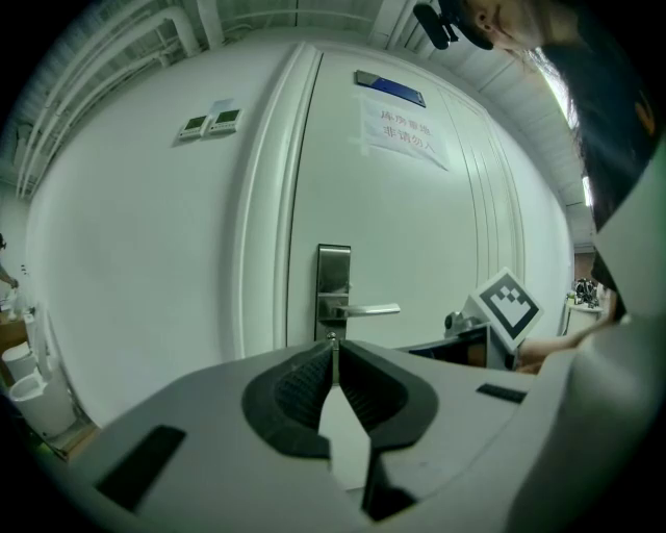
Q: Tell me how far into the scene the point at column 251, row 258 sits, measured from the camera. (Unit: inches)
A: 10.2in
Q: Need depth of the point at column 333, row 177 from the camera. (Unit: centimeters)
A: 29.2cm
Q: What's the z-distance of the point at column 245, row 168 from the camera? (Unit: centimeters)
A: 26.4cm
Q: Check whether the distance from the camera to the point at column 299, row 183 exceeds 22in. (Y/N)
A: N
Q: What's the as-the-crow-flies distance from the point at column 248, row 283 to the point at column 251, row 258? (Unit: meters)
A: 0.045m
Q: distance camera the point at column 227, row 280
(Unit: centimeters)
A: 25.4cm
